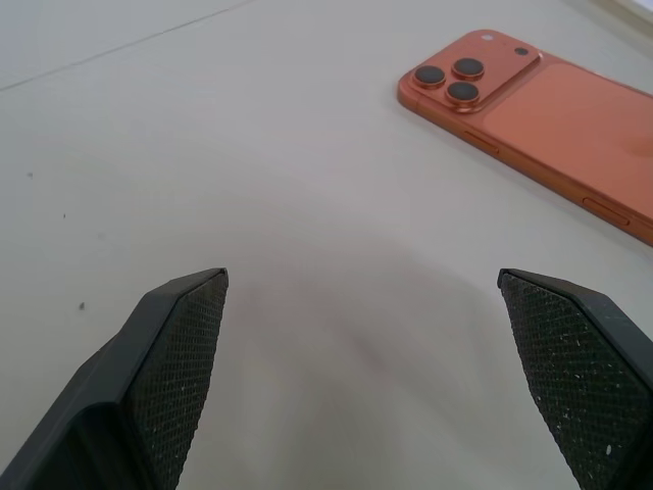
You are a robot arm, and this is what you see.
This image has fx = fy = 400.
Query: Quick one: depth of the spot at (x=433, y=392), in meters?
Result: approximately 0.108 m
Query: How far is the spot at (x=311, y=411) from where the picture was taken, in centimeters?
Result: approximately 10.6 cm
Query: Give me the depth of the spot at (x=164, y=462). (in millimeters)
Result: approximately 64 mm
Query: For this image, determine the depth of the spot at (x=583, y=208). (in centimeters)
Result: approximately 15.1 cm
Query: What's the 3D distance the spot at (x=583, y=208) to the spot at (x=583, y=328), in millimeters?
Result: approximately 102 mm
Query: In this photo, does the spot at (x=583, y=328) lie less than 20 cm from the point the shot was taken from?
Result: yep
